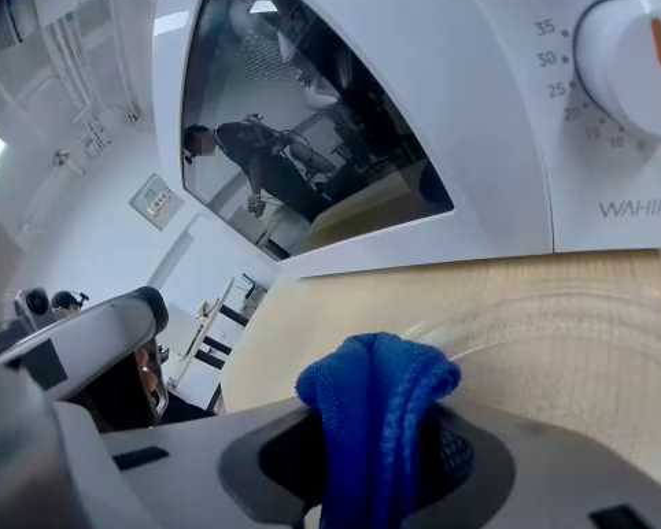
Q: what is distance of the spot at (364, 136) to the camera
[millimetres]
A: 94
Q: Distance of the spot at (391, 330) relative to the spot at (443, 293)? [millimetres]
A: 47
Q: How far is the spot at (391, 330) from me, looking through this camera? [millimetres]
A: 144
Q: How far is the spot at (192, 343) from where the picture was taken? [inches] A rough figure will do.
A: 52
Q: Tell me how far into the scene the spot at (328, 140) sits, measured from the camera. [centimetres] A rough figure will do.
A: 11
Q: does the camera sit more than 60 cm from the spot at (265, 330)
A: no
